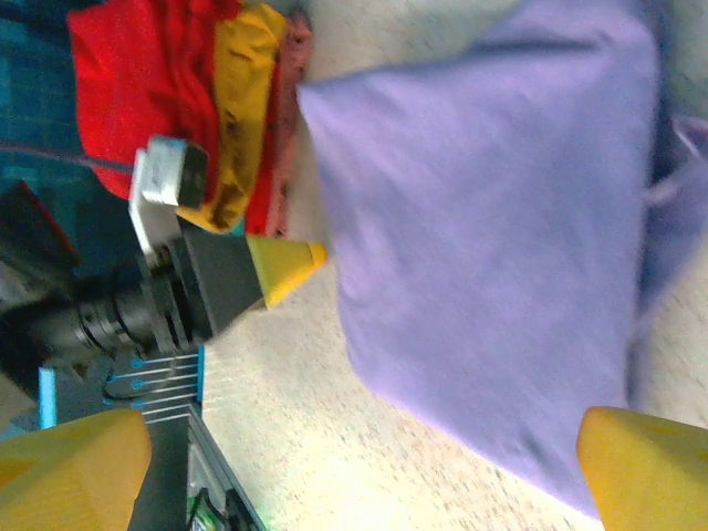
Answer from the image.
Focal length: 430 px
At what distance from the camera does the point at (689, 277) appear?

16.1 centimeters from the camera.

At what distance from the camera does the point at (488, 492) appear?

23.9 centimeters from the camera.

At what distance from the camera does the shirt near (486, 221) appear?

20.4 centimeters from the camera.

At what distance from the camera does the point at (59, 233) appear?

26.8 centimeters from the camera.

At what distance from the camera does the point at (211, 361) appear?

65.0 centimeters from the camera.

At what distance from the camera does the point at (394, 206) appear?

24.3 centimeters from the camera.

